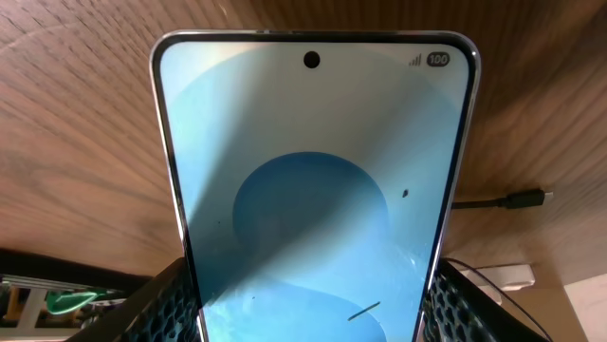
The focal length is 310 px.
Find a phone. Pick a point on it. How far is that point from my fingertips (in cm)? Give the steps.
Where the fingertips would meet: at (303, 280), depth: about 9.5 cm
Phone: at (315, 119), depth: about 6.5 cm
Ahead = object depth - fingertip depth = 6.5 - 9.5 = -3.0 cm
Right of the fingertips: about 0.3 cm
Down from the fingertips: about -4.5 cm
Straight-line distance = sqrt(ahead^2 + right^2 + down^2) = sqrt((-3.0)^2 + 0.3^2 + (-4.5)^2) = 5.4 cm
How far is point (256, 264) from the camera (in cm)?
8.2
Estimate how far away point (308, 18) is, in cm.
8.7
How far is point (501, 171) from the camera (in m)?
0.18
